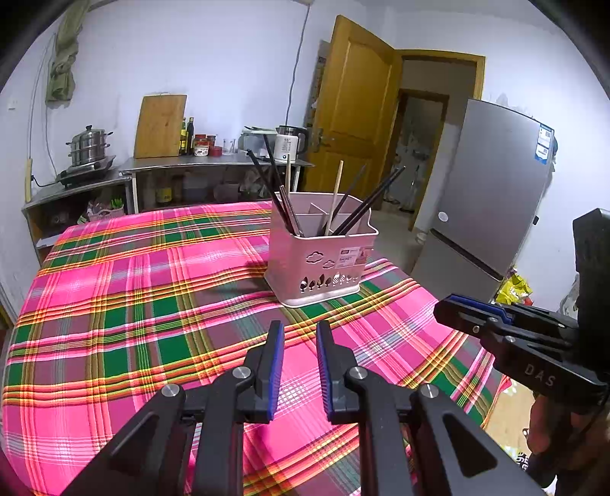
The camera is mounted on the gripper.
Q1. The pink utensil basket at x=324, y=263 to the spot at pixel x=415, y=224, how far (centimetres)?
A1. 311.8 cm.

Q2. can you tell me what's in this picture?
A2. a kitchen with a plaid-covered table holding a pink basket of sticks, with dark gripper jaws in front and a fridge, an open door and a counter behind.

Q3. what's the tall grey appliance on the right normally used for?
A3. keeping food cold

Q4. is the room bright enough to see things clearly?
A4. yes, the room is brightly lit and most things are easy to make out.

